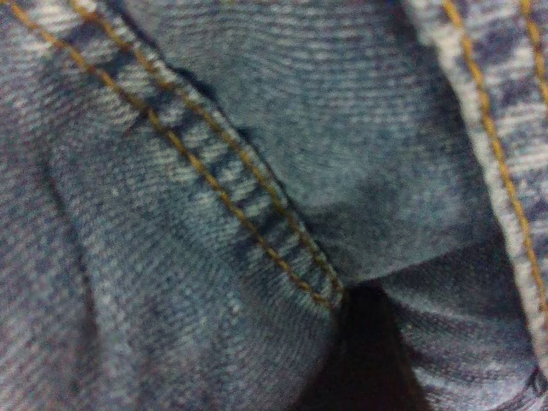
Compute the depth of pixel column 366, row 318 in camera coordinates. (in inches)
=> Pixel column 366, row 318 appears at a camera distance of 4.3 inches.
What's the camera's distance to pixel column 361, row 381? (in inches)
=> The range from the camera to pixel column 361, row 381 is 3.4 inches.
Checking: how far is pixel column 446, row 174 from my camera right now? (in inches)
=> Pixel column 446, row 174 is at a depth of 3.3 inches.
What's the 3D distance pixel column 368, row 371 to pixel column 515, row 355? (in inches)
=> Straight-line distance, pixel column 368, row 371 to pixel column 515, row 355: 1.5 inches.
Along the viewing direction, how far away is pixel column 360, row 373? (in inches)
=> The photo places pixel column 360, row 373 at a depth of 3.5 inches.
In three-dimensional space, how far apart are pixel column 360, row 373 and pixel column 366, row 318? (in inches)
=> The segment joining pixel column 360, row 373 and pixel column 366, row 318 has a length of 0.8 inches.
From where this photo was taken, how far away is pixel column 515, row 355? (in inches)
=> In camera coordinates, pixel column 515, row 355 has a depth of 4.2 inches.
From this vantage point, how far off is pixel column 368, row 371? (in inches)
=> The estimated depth of pixel column 368, row 371 from the camera is 3.5 inches.
